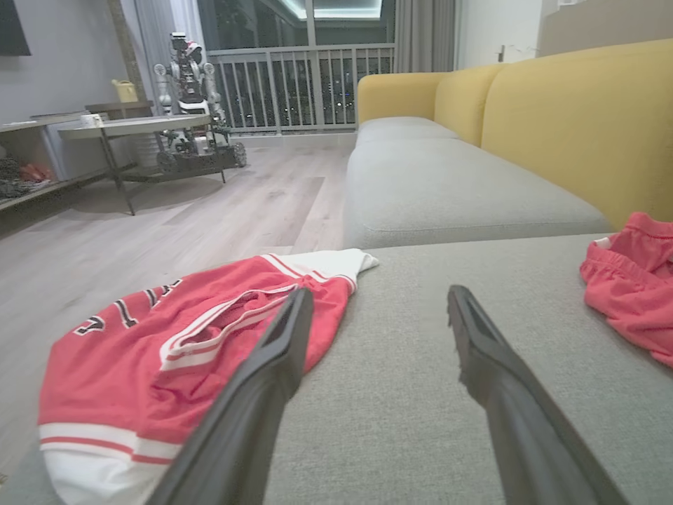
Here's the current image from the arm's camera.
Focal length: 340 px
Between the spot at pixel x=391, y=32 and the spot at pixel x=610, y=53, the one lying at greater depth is the spot at pixel x=391, y=32.
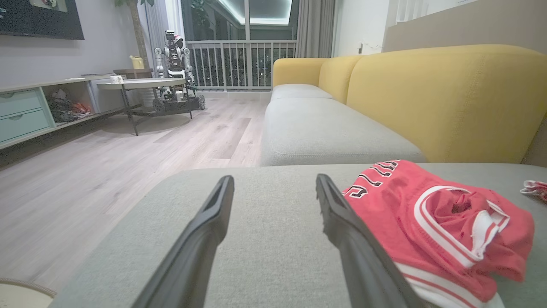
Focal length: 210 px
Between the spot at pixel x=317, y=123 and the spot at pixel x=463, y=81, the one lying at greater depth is the spot at pixel x=317, y=123.
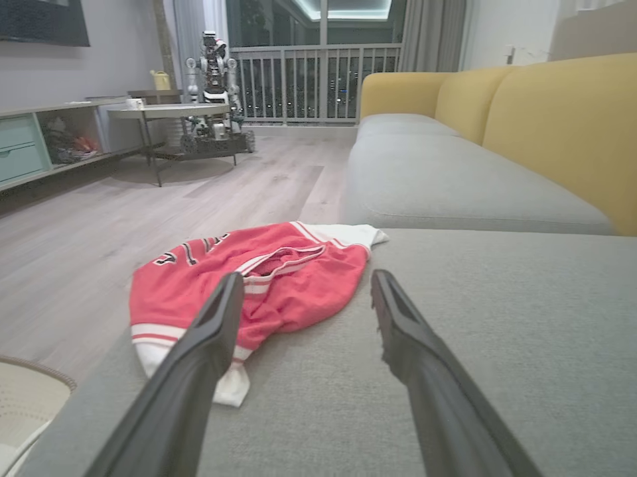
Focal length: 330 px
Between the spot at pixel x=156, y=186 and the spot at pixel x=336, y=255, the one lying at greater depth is the spot at pixel x=156, y=186.
